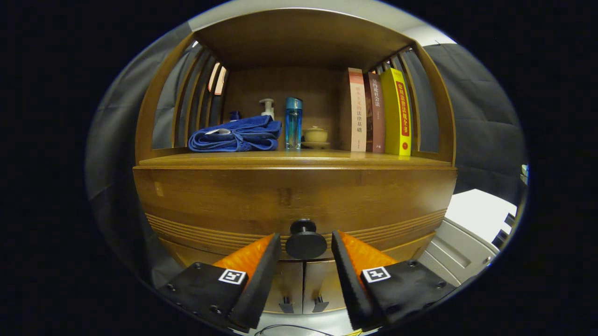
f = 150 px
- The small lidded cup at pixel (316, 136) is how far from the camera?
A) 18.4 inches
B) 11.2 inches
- A
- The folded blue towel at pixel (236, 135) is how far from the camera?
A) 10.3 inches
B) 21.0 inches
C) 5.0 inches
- A
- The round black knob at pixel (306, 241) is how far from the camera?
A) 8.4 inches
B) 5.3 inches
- B
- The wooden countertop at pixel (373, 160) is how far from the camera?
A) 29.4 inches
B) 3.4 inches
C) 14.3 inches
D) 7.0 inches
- D
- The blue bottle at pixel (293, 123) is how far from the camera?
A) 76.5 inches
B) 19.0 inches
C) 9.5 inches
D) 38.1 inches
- B
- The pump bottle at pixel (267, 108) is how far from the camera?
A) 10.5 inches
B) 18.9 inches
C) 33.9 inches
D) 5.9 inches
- B
